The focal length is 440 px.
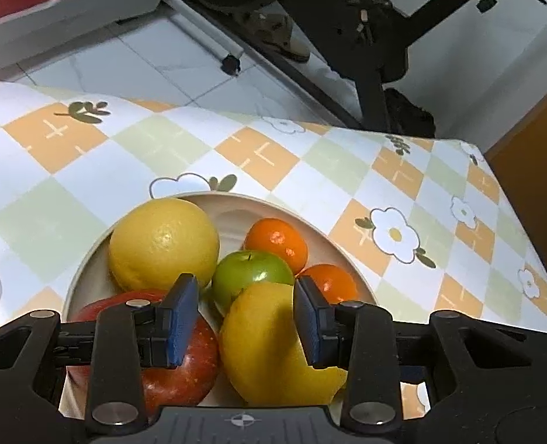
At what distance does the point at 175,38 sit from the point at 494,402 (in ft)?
4.110

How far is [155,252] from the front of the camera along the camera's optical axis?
0.642 feet

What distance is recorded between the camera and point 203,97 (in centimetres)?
106.9

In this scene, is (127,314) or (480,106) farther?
(480,106)

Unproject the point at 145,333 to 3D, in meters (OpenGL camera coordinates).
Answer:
(-0.031, -0.028, -0.102)

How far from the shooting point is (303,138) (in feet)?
1.239

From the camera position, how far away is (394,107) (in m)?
1.246

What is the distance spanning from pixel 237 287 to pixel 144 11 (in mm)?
1108

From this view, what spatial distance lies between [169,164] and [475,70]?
1.205m

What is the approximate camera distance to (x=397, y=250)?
350mm

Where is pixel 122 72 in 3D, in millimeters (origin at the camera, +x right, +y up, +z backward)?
(-375, 369, -995)

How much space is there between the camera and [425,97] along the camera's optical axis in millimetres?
1318

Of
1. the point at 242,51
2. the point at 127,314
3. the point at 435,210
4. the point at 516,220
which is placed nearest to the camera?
the point at 127,314

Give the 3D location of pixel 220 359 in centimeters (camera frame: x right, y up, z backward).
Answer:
(-2.2, -6.0, -18.1)

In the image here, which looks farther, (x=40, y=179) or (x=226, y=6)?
(x=226, y=6)

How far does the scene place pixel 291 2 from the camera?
1108 mm

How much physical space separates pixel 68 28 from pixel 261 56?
1.885 feet

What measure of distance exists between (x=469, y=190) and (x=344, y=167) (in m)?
0.180

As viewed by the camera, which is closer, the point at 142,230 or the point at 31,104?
the point at 142,230

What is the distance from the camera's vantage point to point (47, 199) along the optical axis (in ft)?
0.770

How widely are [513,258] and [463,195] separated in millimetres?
91

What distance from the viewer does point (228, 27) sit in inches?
47.23

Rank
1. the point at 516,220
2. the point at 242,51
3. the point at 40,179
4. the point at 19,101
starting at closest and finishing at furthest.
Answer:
the point at 40,179 < the point at 19,101 < the point at 516,220 < the point at 242,51
